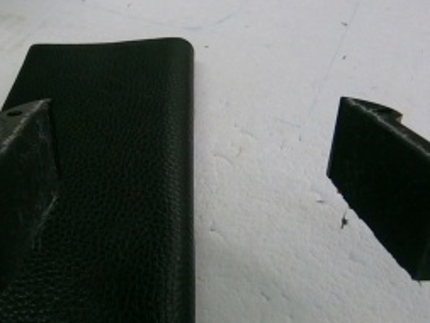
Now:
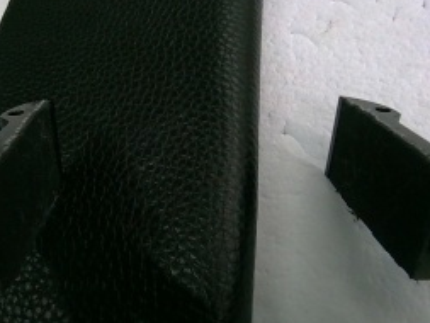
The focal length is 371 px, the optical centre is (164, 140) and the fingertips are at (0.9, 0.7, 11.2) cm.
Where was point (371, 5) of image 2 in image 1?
[266, 138]
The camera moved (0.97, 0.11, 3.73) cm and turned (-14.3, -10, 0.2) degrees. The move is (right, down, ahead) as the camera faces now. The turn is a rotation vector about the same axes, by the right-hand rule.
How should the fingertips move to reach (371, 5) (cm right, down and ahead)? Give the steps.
In image 1: (266, 138)
Lens distortion: small
Corrected for the turn = (266, 138) rotated by (14.3, 10, -0.2) degrees = (345, 39)
Parallax in y = 39 - 5 = 34 px
Pixels from centre = 39 - 140 = -101 px
Depth = (focal length * move down - pixels from centre * move ahead) / parallax = (371 * 0.11 - (-101) * 3.73) / 34 = (40.81 - (-376.73)) / 34 = 417.54 / 34 = 12.3 cm
Right of the camera = (x - centre x) * depth / focal length = (371 - 164) * 12.3 / 371 = 6.9 cm
Down from the camera = (y - centre y) * depth / focal length = (5 - 140) * 12.3 / 371 = -4.5 cm
Offset = (right, down, depth) - fingertips = (6.9, -4.5, 12.3) - (0.9, 0.7, 11.2) = (6.0, -5.2, 1.1) cm
Would closing now pinch that exact spot? no
